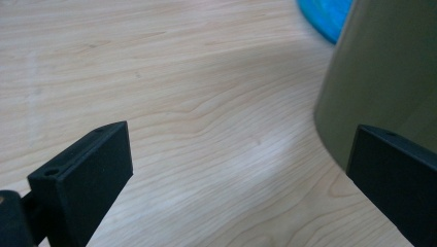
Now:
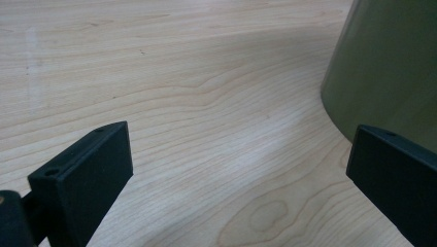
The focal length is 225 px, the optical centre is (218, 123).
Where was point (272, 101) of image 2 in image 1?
[264, 125]
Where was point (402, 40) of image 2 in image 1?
[385, 77]
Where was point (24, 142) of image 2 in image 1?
[21, 177]
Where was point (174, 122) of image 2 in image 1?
[166, 152]
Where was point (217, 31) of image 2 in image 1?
[213, 48]
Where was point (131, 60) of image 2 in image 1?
[126, 84]
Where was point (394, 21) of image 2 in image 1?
[377, 57]
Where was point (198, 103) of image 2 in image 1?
[190, 129]
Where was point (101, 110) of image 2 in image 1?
hidden
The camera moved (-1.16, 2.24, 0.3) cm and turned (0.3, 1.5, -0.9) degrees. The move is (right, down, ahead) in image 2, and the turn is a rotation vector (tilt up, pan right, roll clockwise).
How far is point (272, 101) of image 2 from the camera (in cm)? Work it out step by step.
In image 1: (264, 125)
Lens distortion: small
Without the rotation = (264, 125) rotated by (-0.3, -1.5, 0.9) degrees = (258, 127)
Parallax in y = 127 - 101 = 26 px
Pixels from centre = 127 - 123 = 4 px
Depth = (focal length * move down - pixels from centre * move ahead) / parallax = (225 * 2.24 - 4 * 0.3) / 26 = (504 - 1.2) / 26 = 502.8 / 26 = 19.3 cm
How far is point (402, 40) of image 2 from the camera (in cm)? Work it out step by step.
In image 1: (385, 77)
Lens distortion: small
Without the rotation = (385, 77) rotated by (-0.3, -1.5, 0.9) degrees = (377, 82)
Parallax in y = 82 - 40 = 42 px
Pixels from centre = 82 - 123 = -41 px
Depth = (focal length * move down - pixels from centre * move ahead) / parallax = (225 * 2.24 - (-41) * 0.3) / 42 = (504 - (-12.3)) / 42 = 516.3 / 42 = 12.3 cm
